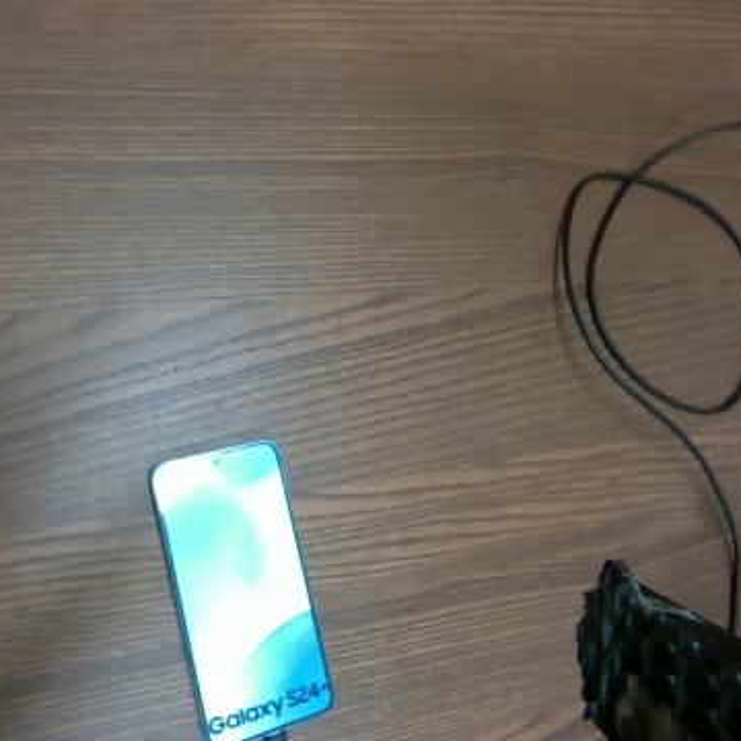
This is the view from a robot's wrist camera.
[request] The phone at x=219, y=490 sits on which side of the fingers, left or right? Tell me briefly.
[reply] I'd say left.
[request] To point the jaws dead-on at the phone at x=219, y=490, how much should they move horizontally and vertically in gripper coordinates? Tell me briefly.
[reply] It's 1.3 in to the left and 6.1 in down.
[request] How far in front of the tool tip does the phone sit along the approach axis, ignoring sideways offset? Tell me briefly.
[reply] It's 9.5 in.
